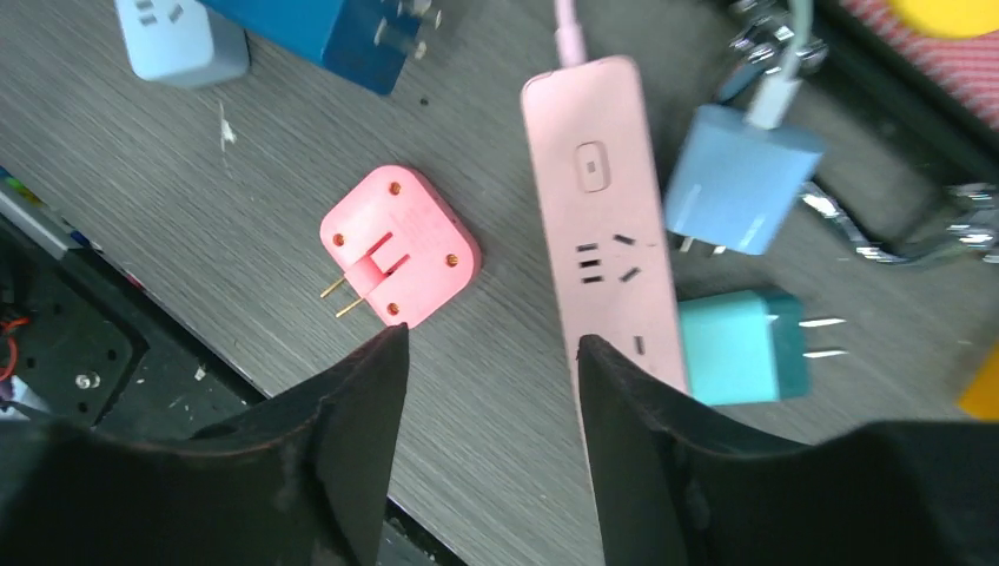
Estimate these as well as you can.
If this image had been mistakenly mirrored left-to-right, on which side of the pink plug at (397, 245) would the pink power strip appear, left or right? left
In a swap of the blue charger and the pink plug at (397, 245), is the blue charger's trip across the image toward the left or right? left
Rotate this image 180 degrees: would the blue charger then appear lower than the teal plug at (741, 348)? yes
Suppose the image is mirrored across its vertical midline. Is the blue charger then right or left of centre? left
